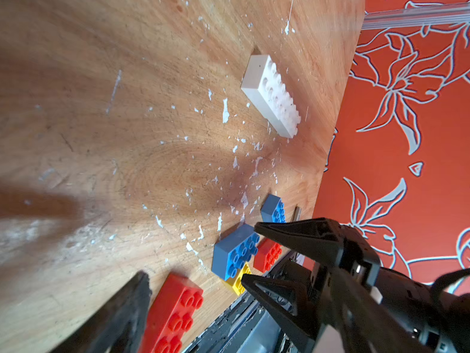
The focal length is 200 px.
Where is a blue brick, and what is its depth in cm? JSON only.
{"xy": [234, 249], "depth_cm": 20.9}
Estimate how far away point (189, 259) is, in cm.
18.1
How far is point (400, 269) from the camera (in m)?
0.623
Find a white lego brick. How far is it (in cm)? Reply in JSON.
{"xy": [263, 85], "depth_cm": 18.1}
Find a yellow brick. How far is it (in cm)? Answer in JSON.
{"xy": [234, 282], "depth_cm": 22.8}
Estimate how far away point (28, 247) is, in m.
0.085
